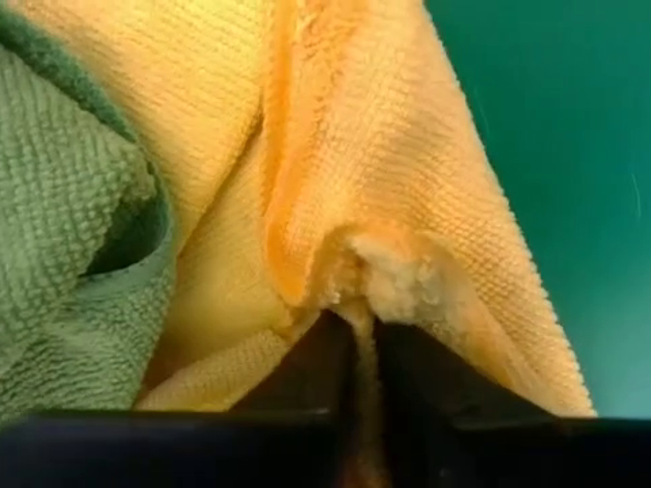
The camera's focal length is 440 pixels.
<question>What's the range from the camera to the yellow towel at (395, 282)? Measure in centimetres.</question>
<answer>Roughly 8.6 cm</answer>
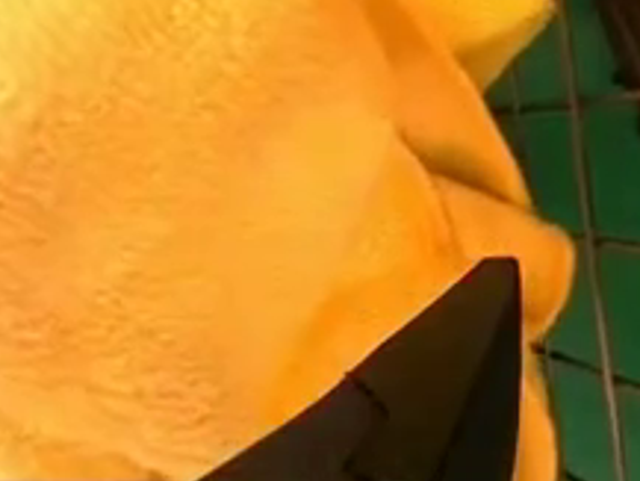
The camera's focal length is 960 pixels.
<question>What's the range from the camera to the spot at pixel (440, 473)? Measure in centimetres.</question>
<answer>Roughly 6.3 cm</answer>
